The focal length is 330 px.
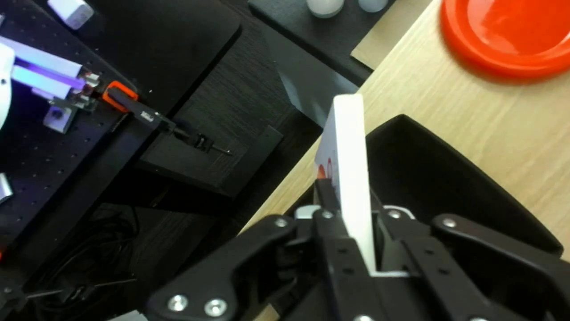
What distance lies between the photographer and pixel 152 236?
1156 mm

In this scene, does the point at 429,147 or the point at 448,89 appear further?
the point at 448,89

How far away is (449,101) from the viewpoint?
0.982 ft

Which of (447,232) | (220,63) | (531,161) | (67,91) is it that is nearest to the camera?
(447,232)

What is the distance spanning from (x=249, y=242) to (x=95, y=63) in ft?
1.37

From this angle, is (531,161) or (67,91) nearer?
(531,161)

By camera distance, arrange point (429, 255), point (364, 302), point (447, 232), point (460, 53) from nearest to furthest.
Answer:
point (364, 302), point (429, 255), point (447, 232), point (460, 53)

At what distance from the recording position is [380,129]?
10.81 inches

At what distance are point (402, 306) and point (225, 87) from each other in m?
1.23

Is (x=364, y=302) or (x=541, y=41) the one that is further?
(x=541, y=41)

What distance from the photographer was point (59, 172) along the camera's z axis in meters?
0.41

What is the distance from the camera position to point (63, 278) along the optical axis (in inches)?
17.33

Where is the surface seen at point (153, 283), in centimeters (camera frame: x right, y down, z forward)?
(-44.8, 41.6, 111.8)

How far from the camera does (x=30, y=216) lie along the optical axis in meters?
0.40

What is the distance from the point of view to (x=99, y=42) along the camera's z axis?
0.44 m

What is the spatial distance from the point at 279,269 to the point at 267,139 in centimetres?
100.4

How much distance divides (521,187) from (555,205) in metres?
0.03

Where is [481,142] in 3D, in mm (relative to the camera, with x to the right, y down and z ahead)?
(172, -17, 286)

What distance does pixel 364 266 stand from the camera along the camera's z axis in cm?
9.1

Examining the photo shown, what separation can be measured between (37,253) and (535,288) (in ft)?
1.63

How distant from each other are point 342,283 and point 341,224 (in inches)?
1.57

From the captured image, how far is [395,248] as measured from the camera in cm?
10.9

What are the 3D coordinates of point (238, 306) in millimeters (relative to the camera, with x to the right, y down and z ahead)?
(-13, 39, 89)
